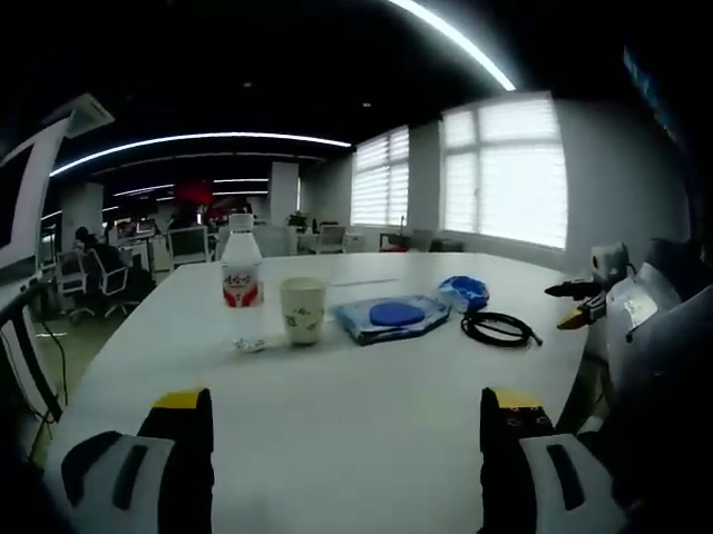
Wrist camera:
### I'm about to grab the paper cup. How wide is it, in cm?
approx. 5.5 centimeters

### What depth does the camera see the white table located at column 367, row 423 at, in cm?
approx. 18.5 centimeters

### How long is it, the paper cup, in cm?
approx. 9.7 centimeters

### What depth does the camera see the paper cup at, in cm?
approx. 29.5 centimeters

